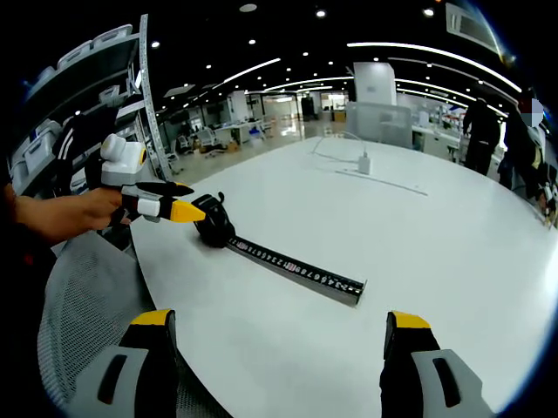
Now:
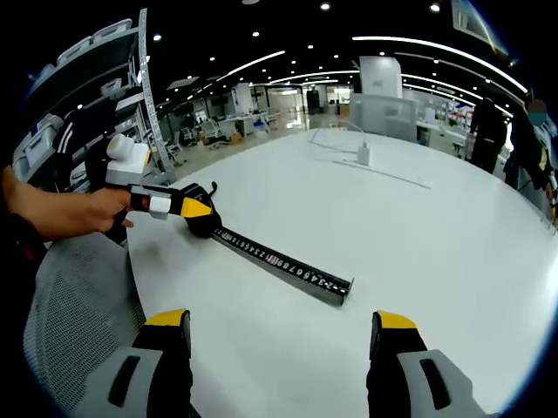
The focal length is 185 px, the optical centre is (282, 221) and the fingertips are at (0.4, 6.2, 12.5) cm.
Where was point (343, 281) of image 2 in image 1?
[357, 283]
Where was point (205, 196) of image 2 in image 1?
[219, 207]
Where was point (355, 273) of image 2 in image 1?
[365, 276]
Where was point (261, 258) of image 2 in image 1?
[279, 265]
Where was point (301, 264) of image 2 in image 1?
[317, 269]
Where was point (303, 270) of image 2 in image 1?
[320, 275]
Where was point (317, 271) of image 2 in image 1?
[333, 275]
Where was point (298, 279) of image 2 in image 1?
[316, 283]
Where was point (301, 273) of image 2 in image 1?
[318, 278]
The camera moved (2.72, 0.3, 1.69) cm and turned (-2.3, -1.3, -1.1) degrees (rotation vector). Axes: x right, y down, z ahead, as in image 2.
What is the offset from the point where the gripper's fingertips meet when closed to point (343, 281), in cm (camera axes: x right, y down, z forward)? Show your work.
In image 1: (357, 283)
Lens distortion: too large to triangulate
Estimated depth ≈ 18.7 cm
Right of the camera ≈ 6.6 cm
Down from the camera ≈ 6.6 cm
From the fingertips = (right, down, depth) − fingertips = (6.6, 6.6, 18.7) − (0.4, 6.2, 12.5) = (6.2, 0.4, 6.2) cm
Is that point where the fingertips would close? no
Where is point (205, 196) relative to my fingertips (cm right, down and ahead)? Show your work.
In image 1: (219, 207)
Lens distortion: too large to triangulate
Estimated depth ≈ 28.2 cm
Right of the camera ≈ -12.5 cm
Down from the camera ≈ -4.1 cm
From the fingertips = (right, down, depth) − fingertips = (-12.5, -4.1, 28.2) − (0.4, 6.2, 12.5) = (-12.9, -10.3, 15.7) cm
Is that point where the fingertips would close? no
